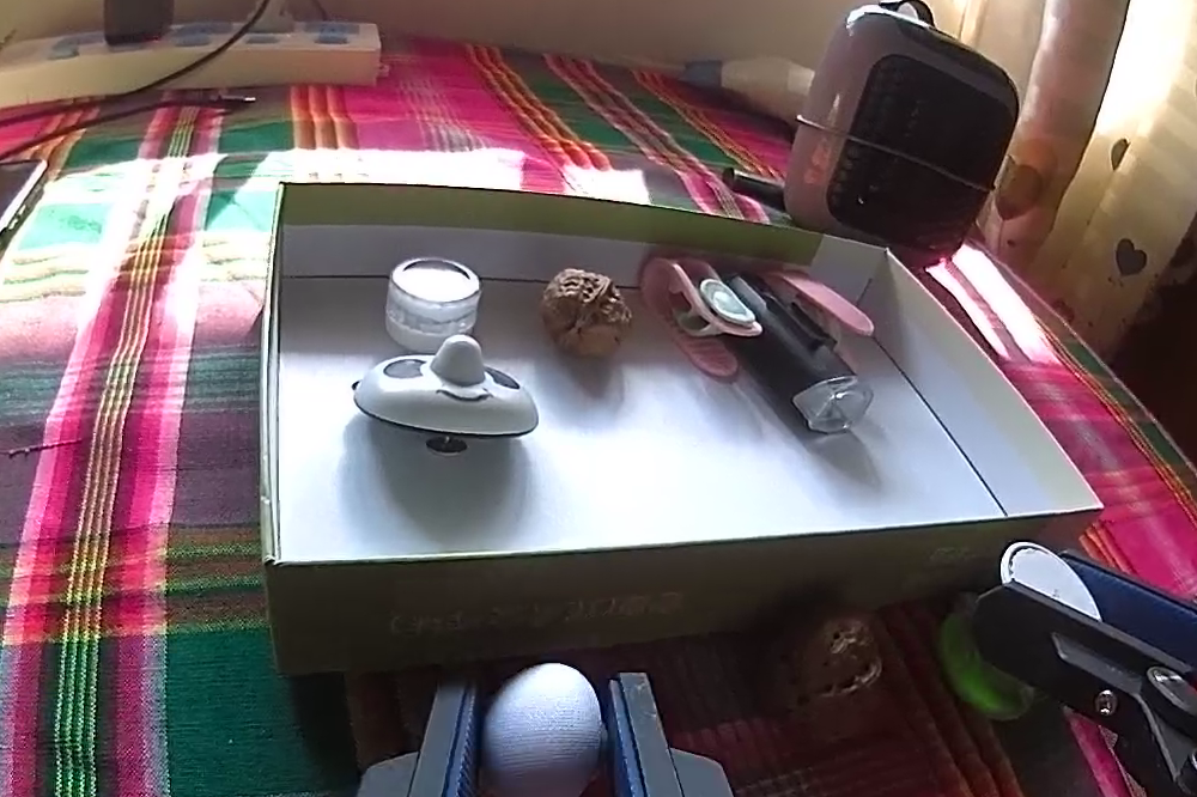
Using the wrist camera's axes, express the position of the shallow white box located at (663,503) relative to the walnut located at (584,314) as left/right, up/down and forward/back distances.
A: 2.0 cm to the right, 5.5 cm up, 1.5 cm back
B: 2.0 cm to the right, 5.5 cm down, 1.5 cm back
B
The walnut narrower than 1.7 cm?
A: No
B: Yes
A
